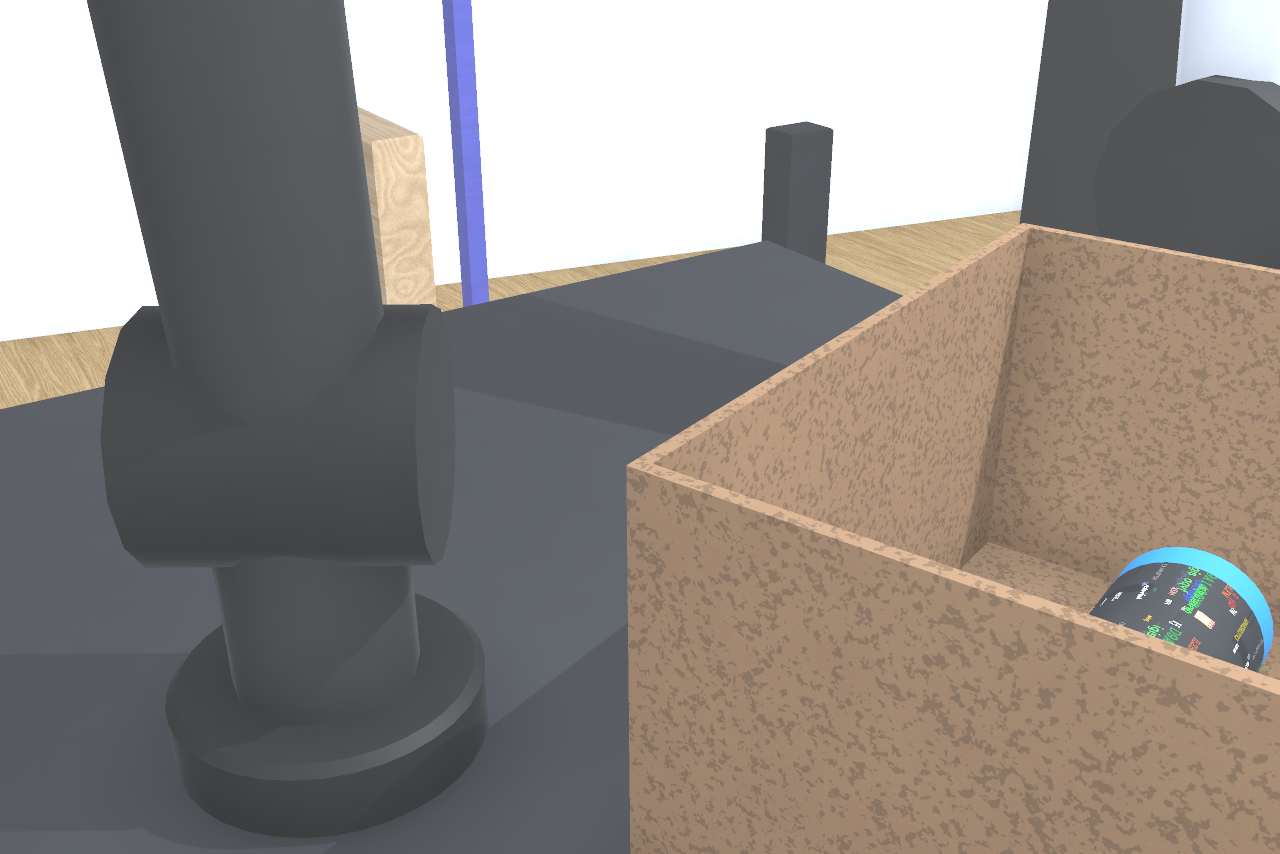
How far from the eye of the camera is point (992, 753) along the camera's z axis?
333 mm

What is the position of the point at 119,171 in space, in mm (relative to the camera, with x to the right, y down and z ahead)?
(-1073, -527, 2640)

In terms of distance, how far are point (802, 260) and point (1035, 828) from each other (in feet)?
2.554

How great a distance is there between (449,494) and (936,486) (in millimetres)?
222

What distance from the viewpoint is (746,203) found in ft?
10.507

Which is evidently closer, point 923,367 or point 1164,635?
point 1164,635

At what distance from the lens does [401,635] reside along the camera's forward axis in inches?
19.37

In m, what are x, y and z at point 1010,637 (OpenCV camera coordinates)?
(0.092, 0.052, 0.317)

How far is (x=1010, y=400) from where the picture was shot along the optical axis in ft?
2.041

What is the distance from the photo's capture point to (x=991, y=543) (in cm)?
65.7

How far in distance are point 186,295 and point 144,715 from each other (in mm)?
226

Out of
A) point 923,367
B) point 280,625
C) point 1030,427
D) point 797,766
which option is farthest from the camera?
point 1030,427

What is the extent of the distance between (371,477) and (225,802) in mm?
146

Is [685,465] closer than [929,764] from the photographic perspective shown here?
No

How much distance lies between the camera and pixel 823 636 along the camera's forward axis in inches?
13.95

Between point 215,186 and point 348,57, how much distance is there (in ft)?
0.193

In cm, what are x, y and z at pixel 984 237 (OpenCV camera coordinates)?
(88.8, -48.9, 330.2)

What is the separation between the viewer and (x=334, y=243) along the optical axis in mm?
404

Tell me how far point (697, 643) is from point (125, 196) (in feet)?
8.474

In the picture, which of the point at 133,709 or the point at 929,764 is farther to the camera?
the point at 133,709

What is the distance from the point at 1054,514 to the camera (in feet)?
2.066

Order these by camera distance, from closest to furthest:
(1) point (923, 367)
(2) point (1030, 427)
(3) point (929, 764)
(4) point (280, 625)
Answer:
(3) point (929, 764) < (4) point (280, 625) < (1) point (923, 367) < (2) point (1030, 427)

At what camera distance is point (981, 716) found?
33.1 centimetres
